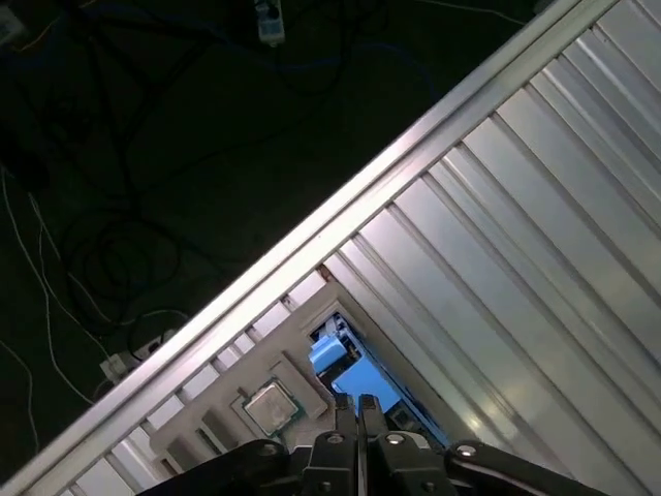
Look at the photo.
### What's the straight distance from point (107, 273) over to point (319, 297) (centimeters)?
roughly 106.1 cm

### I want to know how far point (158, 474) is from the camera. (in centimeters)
34.2 cm, roughly.

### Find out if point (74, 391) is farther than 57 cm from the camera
Yes.

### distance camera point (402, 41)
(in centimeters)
It's roughly 121.1 cm from the lens.

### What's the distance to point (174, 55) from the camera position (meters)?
Roughly 1.193 m.

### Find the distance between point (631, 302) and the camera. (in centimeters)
About 34.9 cm from the camera.

